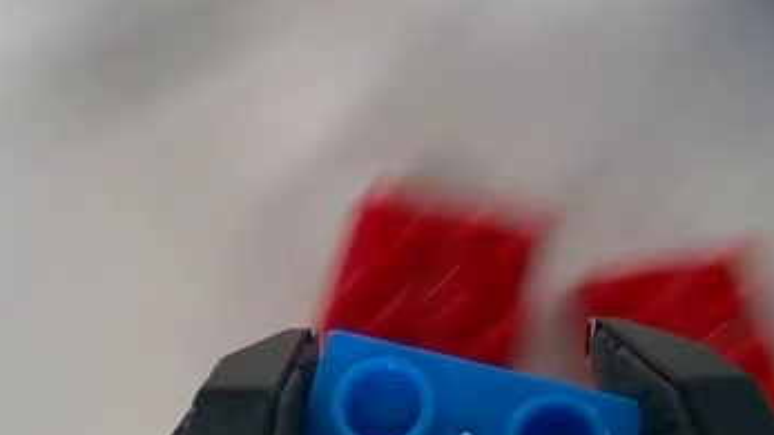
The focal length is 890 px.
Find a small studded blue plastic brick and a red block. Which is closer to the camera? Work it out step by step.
Small studded blue plastic brick: at (427, 433), depth: about 8.4 cm
Red block: at (436, 266), depth: about 13.6 cm
Comparison: 8.4 < 13.6
Closer to the camera: small studded blue plastic brick
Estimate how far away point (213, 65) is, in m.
0.186
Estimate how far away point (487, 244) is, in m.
0.138
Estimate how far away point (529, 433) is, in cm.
8.4
